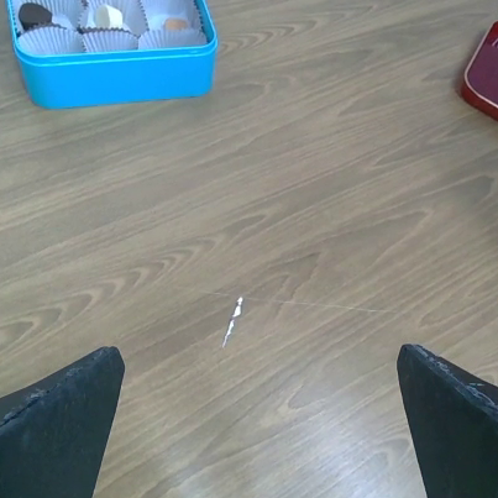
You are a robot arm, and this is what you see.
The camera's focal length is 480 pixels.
As seen in the picture, which way should the gripper move horizontally to make room between itself and the small white scrap at pixel 239,305?
A. left
B. right
B. right
Would 12 centimetres of travel straight ahead put the fingertips further forward than the small white scrap at pixel 239,305?
A. No
B. Yes
A. No
